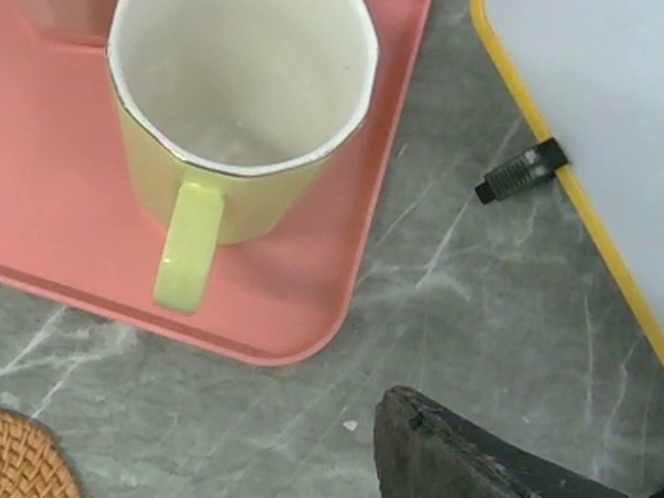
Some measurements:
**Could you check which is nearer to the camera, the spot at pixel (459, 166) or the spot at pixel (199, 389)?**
The spot at pixel (199, 389)

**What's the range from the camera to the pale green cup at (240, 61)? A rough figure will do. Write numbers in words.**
Thirty-two centimetres

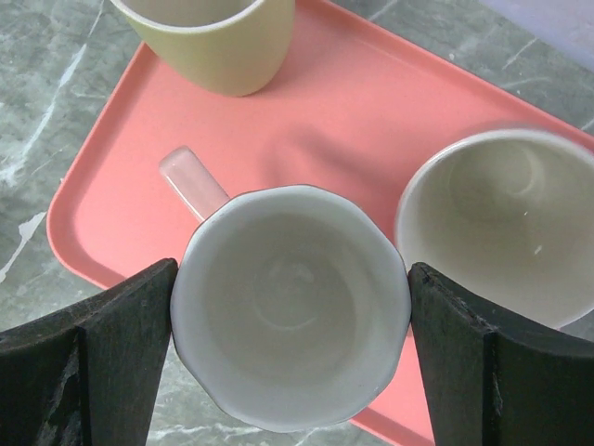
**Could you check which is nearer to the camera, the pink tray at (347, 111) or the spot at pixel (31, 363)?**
The spot at pixel (31, 363)

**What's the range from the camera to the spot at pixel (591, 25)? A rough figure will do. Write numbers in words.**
Twenty-four centimetres

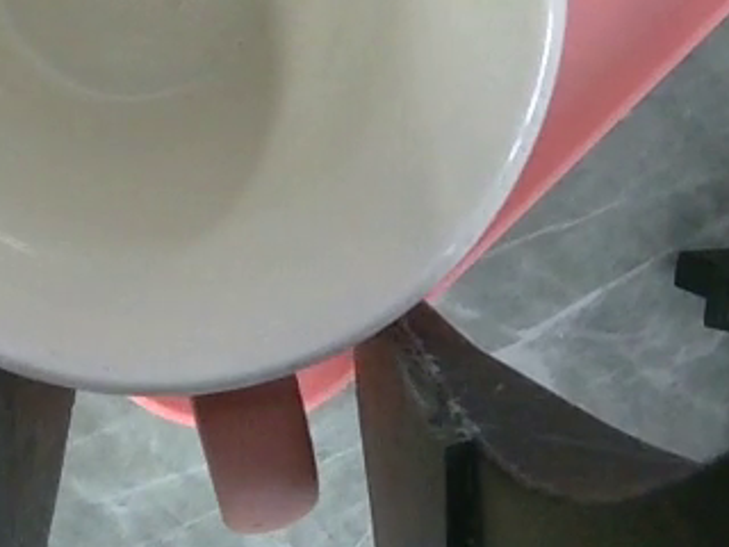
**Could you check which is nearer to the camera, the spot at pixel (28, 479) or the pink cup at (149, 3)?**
The spot at pixel (28, 479)

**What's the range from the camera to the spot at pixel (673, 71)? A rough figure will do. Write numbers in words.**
Twenty-three centimetres

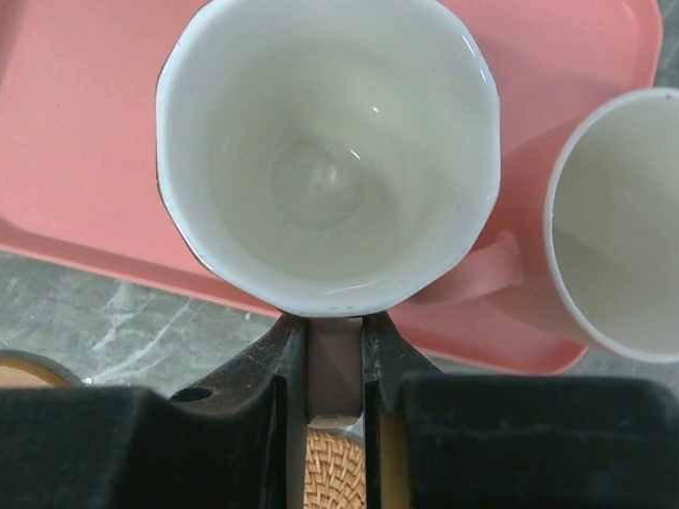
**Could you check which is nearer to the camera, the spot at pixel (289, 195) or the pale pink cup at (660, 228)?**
The spot at pixel (289, 195)

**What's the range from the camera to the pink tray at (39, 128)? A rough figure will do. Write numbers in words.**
Twenty centimetres

